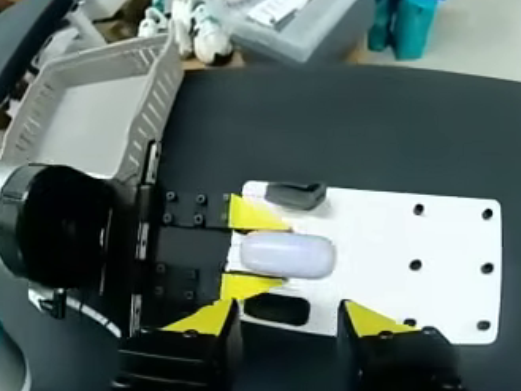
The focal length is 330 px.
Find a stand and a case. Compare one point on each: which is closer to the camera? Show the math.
Stand: pixel (296, 195), depth ~ 34.7 cm
Case: pixel (285, 257), depth ~ 15.8 cm
Depths: 15.8 < 34.7
Closer: case
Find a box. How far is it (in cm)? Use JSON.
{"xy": [100, 105], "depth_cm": 53.1}
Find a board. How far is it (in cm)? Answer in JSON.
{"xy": [441, 257], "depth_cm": 31.5}
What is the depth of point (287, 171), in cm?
40.0
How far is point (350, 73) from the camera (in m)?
0.44
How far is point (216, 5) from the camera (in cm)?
71.8
